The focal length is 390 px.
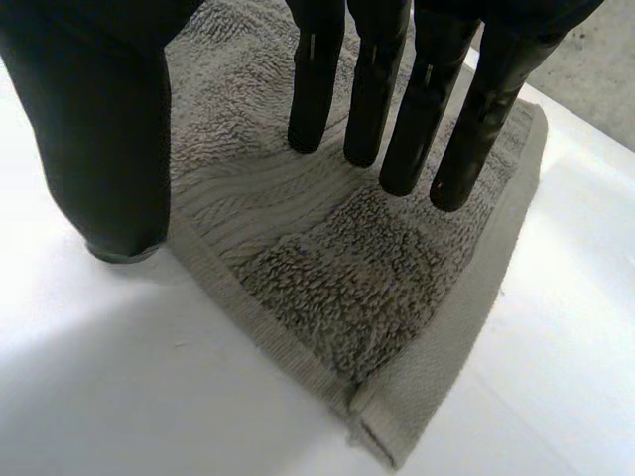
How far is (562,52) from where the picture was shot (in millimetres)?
519

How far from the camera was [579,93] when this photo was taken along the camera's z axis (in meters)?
0.52

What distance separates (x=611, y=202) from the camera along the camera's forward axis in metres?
0.29

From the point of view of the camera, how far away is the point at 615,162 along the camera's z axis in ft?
1.30

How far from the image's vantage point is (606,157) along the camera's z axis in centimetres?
39.6

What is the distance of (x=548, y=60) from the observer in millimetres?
532

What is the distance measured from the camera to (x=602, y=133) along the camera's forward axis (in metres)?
0.51

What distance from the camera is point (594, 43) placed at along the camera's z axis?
49.5 cm
